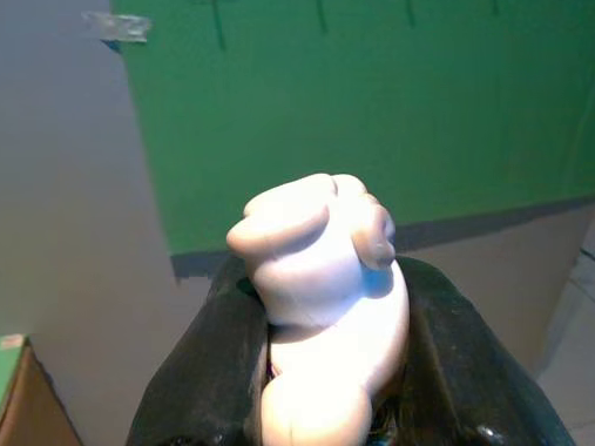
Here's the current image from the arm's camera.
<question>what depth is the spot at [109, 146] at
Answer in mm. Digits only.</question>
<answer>435</answer>
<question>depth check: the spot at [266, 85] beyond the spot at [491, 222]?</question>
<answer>no</answer>
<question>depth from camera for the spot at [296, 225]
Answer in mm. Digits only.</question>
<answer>70</answer>
